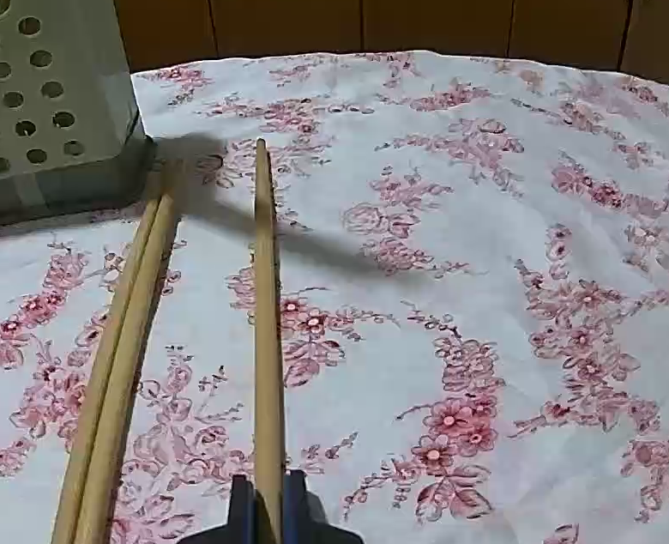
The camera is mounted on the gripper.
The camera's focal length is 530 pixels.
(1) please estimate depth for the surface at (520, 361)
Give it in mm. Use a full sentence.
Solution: Relative to the camera, the surface at (520, 361) sits at a depth of 153 mm.
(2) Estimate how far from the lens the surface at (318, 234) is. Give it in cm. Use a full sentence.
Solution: Looking through the camera, the surface at (318, 234) is about 19.5 cm away.
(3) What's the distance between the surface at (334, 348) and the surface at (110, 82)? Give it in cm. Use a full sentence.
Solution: The segment joining the surface at (334, 348) and the surface at (110, 82) has a length of 13.6 cm.
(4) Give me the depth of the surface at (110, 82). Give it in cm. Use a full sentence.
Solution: Seen from the camera, the surface at (110, 82) lies at a depth of 18.7 cm.
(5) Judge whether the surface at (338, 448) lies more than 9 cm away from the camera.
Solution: Yes.
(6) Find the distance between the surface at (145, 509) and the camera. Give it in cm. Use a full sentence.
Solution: The depth of the surface at (145, 509) is 11.7 cm.
